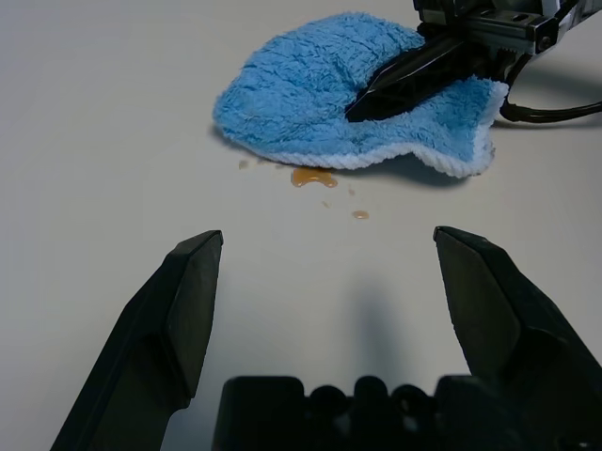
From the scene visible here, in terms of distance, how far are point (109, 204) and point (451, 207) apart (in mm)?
185

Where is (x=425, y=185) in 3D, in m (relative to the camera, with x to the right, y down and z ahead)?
(0.074, -0.025, 0.222)

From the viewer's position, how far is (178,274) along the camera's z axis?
0.294 feet

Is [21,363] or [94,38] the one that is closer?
[21,363]

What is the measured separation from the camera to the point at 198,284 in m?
0.099

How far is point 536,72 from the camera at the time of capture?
1.046ft

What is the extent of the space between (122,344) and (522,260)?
0.197 metres

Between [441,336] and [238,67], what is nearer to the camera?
[441,336]

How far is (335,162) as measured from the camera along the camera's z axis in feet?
0.677

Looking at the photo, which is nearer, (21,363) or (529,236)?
(21,363)

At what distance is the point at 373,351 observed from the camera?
0.516 ft

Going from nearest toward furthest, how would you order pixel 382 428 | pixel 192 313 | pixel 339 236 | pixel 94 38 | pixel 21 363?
pixel 382 428
pixel 192 313
pixel 21 363
pixel 339 236
pixel 94 38

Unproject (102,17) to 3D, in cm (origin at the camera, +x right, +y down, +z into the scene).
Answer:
(-15.6, -16.4, 28.8)

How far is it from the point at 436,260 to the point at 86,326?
163 mm

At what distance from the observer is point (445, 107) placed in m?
0.207

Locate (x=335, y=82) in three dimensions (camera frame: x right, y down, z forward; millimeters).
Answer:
(19, -81, 207)

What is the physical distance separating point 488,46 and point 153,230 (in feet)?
0.652

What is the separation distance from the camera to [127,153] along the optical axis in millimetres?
207

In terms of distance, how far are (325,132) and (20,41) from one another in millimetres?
225

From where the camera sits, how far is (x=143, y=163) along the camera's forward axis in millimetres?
204

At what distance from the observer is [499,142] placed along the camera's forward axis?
0.257 metres

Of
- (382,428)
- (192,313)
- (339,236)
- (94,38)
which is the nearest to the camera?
(382,428)

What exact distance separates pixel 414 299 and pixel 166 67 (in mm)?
226
